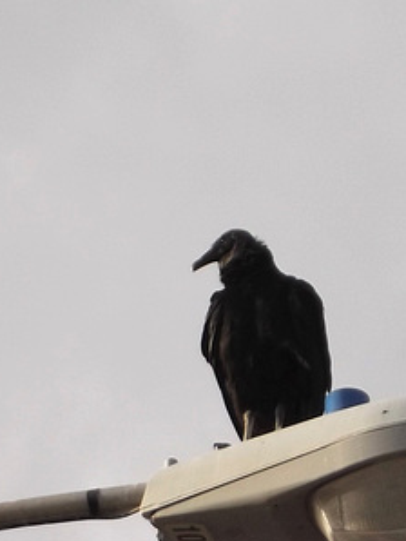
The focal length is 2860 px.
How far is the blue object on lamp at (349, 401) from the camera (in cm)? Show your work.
Edges: (324, 407), (368, 395)
Physical size ≈ 8.3 cm
Apparent size = sqrt((368 - 324)^2 + (407 - 395)^2) = 46 px
Distance from the camera = focal length * physical size / apparent size = 2860 * 8.3 / 46 = 516.0 cm
